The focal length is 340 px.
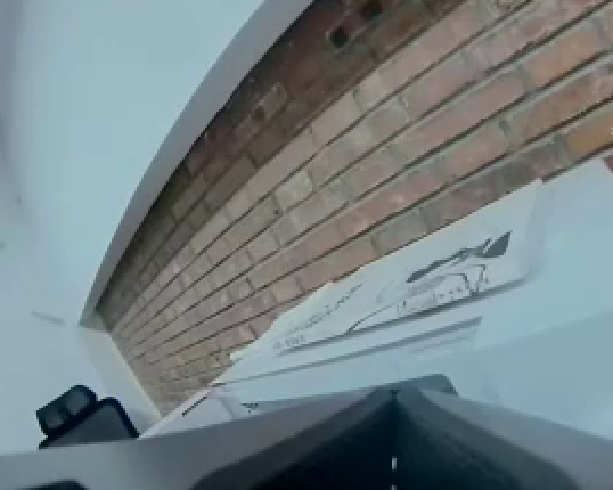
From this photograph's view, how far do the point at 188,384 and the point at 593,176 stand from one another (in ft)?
5.672

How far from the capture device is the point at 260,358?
14.22 inches

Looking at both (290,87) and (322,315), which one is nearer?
(322,315)

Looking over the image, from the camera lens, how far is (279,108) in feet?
2.195

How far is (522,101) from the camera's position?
38.6 centimetres

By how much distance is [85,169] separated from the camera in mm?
1075

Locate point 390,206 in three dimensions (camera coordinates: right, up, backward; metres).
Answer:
(0.145, 0.068, -0.585)

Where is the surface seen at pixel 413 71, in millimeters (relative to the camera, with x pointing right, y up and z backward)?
(154, 268, -474)

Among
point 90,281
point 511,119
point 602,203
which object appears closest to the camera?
point 602,203

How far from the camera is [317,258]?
29.37 inches

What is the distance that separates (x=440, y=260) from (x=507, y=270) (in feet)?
0.277

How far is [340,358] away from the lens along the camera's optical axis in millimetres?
239

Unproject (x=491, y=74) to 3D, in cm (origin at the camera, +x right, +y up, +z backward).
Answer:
(24.9, 24.4, -40.1)

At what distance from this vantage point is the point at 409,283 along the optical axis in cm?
23.9

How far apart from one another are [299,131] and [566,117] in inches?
18.51

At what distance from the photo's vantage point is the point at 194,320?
1.256 metres

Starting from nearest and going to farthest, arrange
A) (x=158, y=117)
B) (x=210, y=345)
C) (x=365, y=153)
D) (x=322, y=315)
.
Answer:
(x=322, y=315) < (x=365, y=153) < (x=158, y=117) < (x=210, y=345)

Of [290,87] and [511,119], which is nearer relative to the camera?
[511,119]

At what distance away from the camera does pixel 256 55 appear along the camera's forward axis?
1.919ft

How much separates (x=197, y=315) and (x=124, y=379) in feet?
4.751

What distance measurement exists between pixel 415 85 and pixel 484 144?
142mm

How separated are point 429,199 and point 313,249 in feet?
0.964

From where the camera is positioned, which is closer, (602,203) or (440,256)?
(602,203)
